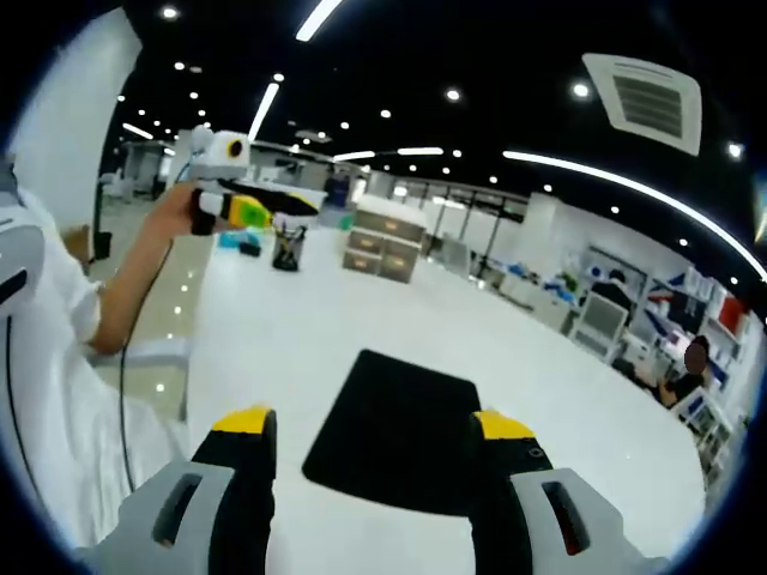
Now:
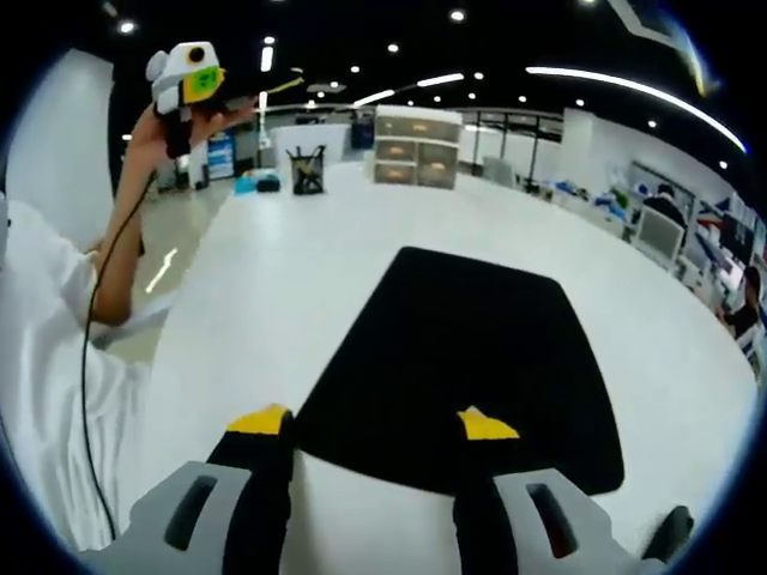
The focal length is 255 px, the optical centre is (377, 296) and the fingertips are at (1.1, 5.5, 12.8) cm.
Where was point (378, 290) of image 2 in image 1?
[345, 387]
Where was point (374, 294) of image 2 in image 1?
[342, 389]
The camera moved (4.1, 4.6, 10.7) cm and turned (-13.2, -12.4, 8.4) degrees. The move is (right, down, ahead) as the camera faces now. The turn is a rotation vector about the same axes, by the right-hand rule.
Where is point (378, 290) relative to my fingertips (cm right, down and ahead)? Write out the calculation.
In image 1: (345, 387)
Lens distortion: too large to triangulate
Depth by eye ≈ 22.1 cm
Right of the camera = (x - centre x) × depth / focal length = (378 - 377) × 22.1 / 255 = 0.1 cm
Down from the camera = (y - centre y) × depth / focal length = (290 - 296) × 22.1 / 255 = -0.5 cm
From the fingertips = (right, down, depth) - fingertips = (0.1, -0.5, 22.1) - (1.1, 5.5, 12.8) = (-1.0, -6.0, 9.3) cm
Would the fingertips close on that exact spot? no
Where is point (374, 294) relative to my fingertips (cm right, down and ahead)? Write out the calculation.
In image 1: (342, 389)
Lens distortion: small
Corrected for the turn = (342, 389) rotated by (13.2, 12.4, -8.4) degrees = (407, 326)
Parallax in x = 407 - 374 = 33 px
Pixels from centre = 407 - 377 = 30 px
Depth = (focal length × move right - pixels from centre × move ahead) / parallax = (255 × 4.1 - 30 × 10.7) / 33 = (1045.5 - 321) / 33 = 724.5 / 33 = 22.0 cm
Right of the camera = (x - centre x) × depth / focal length = (374 - 377) × 22.0 / 255 = -0.3 cm
Down from the camera = (y - centre y) × depth / focal length = (294 - 296) × 22.0 / 255 = -0.2 cm
From the fingertips = (right, down, depth) - fingertips = (-0.3, -0.2, 22.0) - (1.1, 5.5, 12.8) = (-1.4, -5.7, 9.2) cm
Would the fingertips close on that exact spot? no
